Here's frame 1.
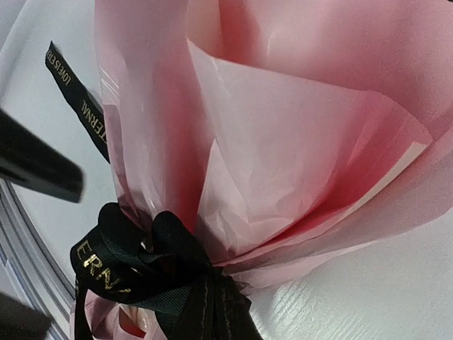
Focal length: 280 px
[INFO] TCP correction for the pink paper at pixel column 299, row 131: right by 1.9 cm; up by 6.2 cm
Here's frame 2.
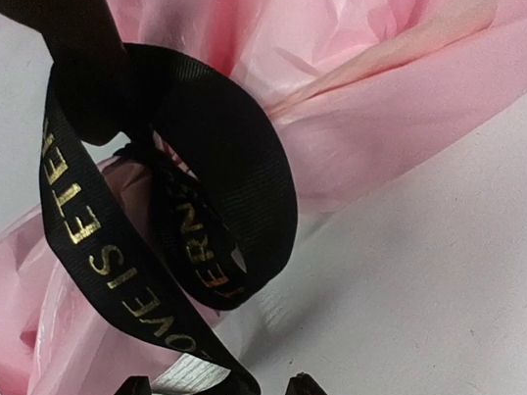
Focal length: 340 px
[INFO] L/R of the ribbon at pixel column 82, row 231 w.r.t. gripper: left
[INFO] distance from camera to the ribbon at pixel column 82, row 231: 8.2 cm
